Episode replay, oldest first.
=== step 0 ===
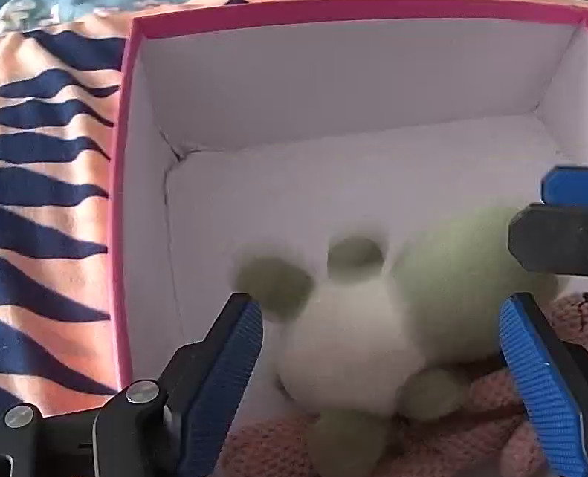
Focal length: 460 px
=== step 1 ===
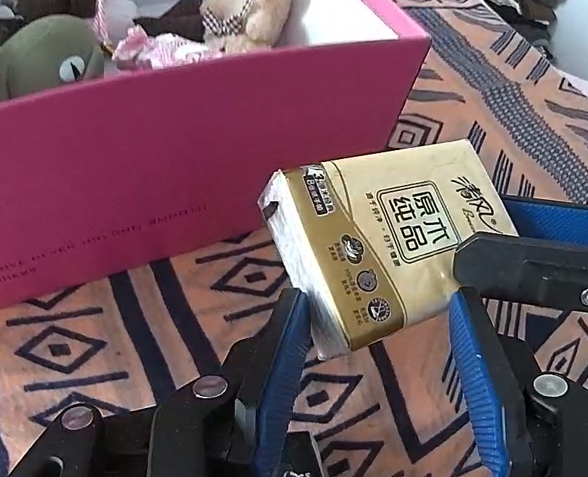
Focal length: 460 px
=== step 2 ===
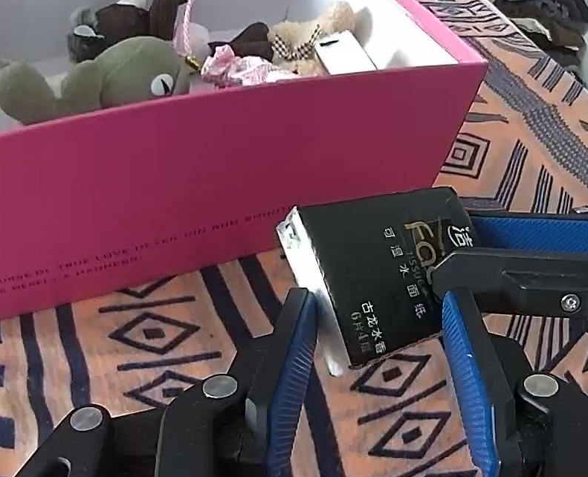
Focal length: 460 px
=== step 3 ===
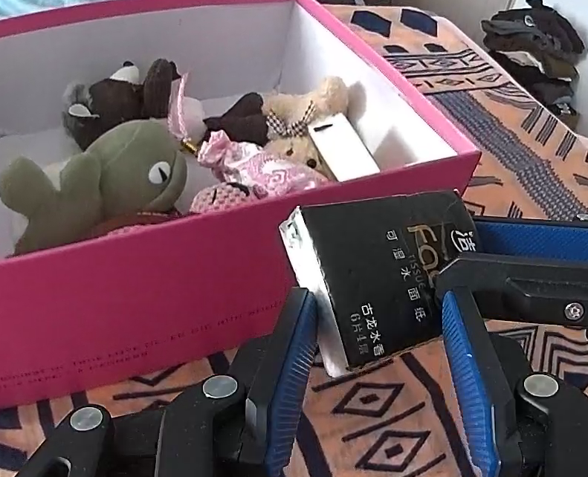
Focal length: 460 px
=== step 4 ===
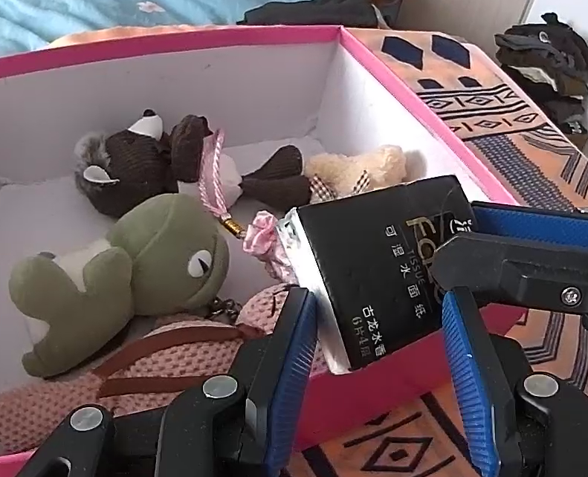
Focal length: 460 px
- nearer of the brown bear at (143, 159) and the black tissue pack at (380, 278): black tissue pack
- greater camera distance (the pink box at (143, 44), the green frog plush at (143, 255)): pink box
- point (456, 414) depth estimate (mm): 233
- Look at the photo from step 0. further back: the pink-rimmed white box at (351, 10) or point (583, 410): pink-rimmed white box at (351, 10)
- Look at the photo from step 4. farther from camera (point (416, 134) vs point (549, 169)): point (549, 169)
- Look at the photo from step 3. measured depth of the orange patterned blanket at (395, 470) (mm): 199
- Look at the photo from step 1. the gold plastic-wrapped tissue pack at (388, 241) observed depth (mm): 121
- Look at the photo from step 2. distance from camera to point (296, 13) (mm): 361
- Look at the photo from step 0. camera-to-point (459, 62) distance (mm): 252
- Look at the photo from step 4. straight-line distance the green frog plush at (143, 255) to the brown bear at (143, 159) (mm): 75
